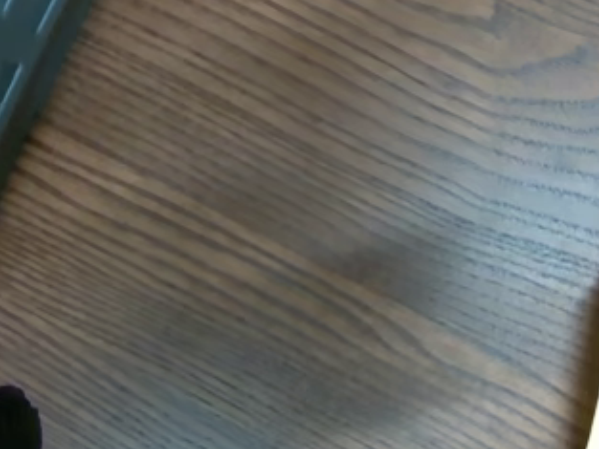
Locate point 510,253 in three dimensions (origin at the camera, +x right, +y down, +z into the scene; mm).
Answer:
(81, 11, 233)

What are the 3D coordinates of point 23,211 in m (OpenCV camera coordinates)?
(-0.105, -0.005, 0.253)

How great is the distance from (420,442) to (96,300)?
137 mm

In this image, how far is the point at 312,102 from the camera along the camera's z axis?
0.784 ft

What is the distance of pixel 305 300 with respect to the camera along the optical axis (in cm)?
24.2

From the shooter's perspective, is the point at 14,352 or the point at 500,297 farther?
the point at 14,352

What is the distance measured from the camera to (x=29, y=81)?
22.9 cm

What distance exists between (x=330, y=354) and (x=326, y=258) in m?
0.037

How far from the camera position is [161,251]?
24.8 centimetres

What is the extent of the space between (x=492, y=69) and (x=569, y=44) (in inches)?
1.23

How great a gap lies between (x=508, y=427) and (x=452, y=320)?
0.047 meters

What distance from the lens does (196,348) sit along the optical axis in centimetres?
24.8

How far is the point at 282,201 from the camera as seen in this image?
0.793 feet

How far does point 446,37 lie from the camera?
232 millimetres

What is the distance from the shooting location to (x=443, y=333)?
9.32 inches

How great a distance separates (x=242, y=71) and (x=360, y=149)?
0.055 meters

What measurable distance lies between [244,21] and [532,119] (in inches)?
4.63

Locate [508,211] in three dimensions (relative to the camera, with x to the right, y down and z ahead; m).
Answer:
(0.081, -0.005, 0.232)

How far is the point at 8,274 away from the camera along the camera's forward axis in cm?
25.5
